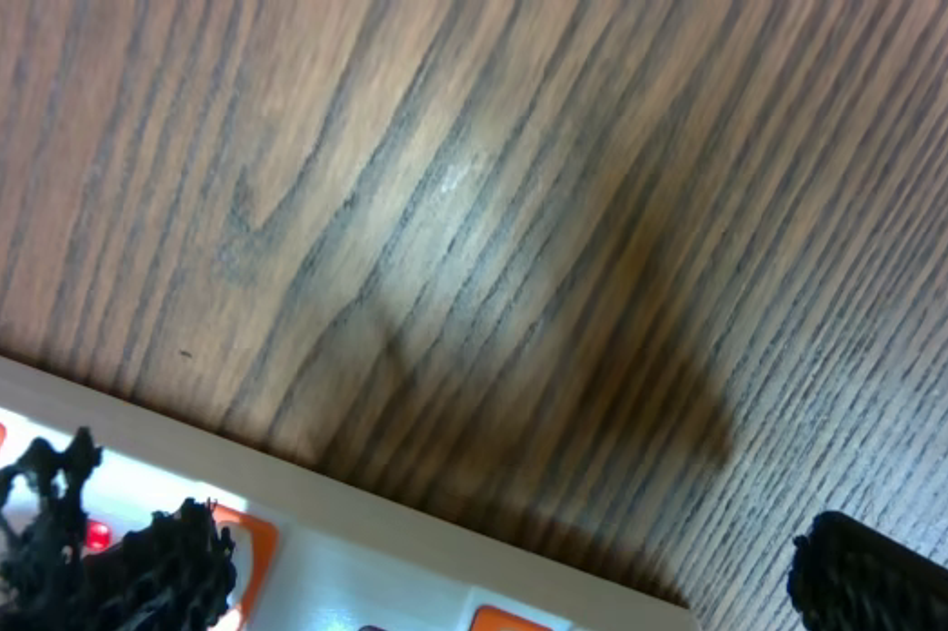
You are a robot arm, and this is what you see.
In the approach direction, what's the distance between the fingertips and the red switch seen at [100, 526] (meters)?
0.008 m
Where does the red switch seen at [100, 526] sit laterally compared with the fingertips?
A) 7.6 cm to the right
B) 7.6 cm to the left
B
